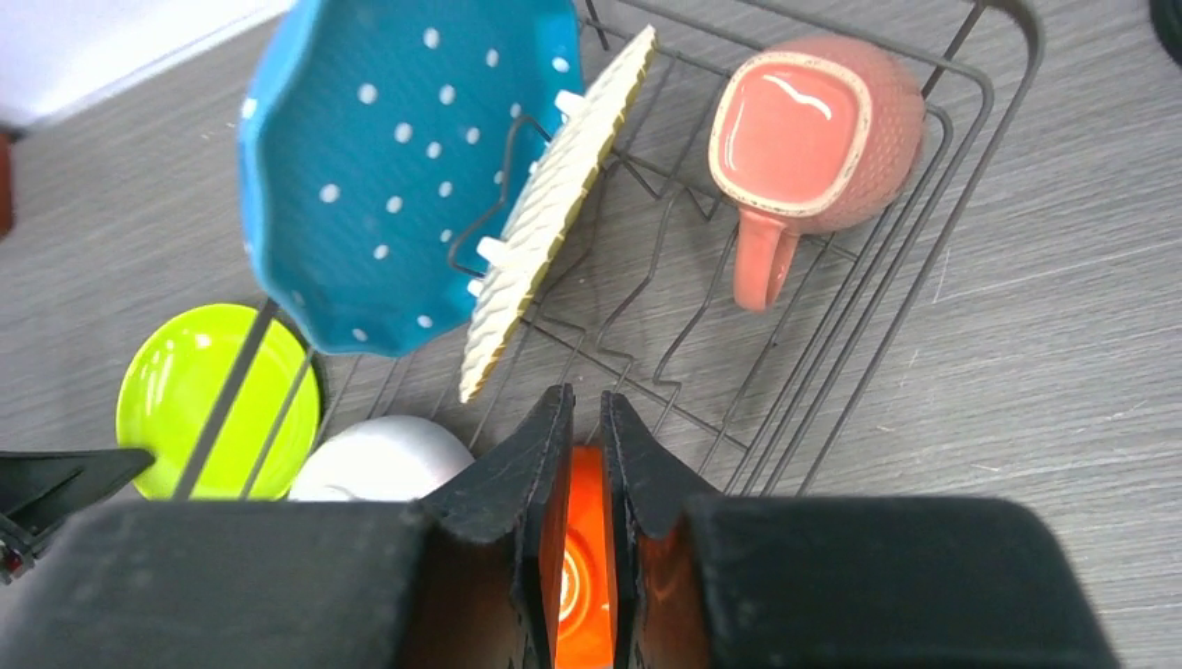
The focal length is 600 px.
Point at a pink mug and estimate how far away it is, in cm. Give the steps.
Location: (818, 119)
Edges: (731, 80), (854, 223)
Span in pixels = √((854 − 731)² + (223 − 80)²) = 189 px
Actual span ≈ 6.3 cm
Distance = focal length × actual span / span in pixels = 600 × 6.3 / 189 = 20.0 cm
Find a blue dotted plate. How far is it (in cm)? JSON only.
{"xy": [396, 84], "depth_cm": 23.1}
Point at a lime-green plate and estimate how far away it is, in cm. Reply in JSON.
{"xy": [179, 370], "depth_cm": 42.8}
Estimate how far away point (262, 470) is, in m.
0.41
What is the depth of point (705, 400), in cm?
33.3
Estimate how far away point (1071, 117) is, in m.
0.29
